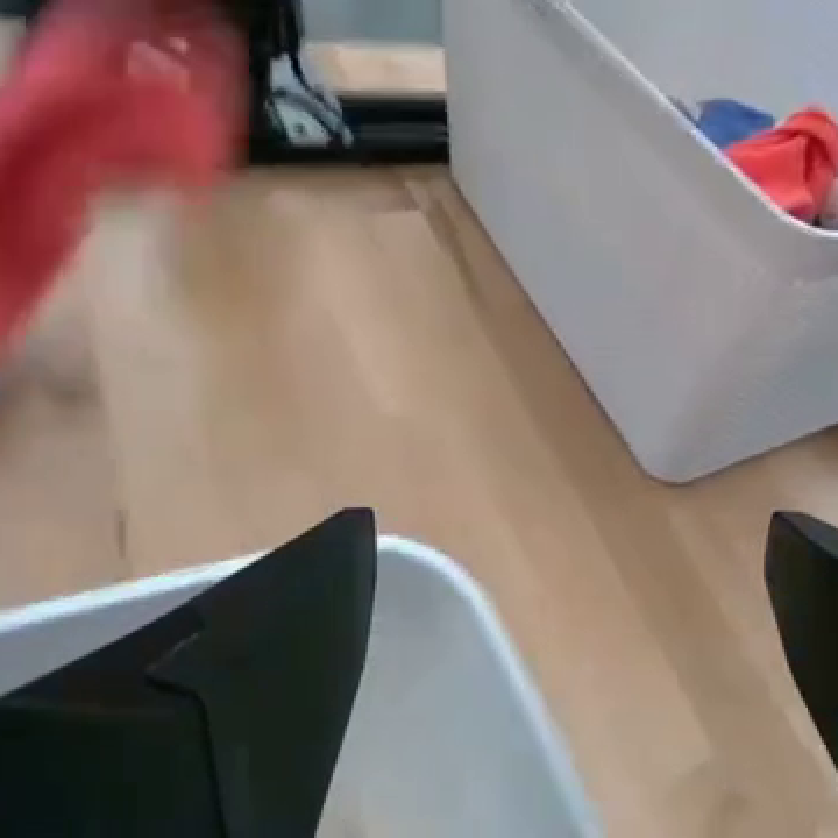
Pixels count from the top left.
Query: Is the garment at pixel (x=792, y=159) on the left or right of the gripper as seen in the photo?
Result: right
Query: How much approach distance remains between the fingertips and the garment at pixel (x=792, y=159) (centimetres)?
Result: 30.7 centimetres
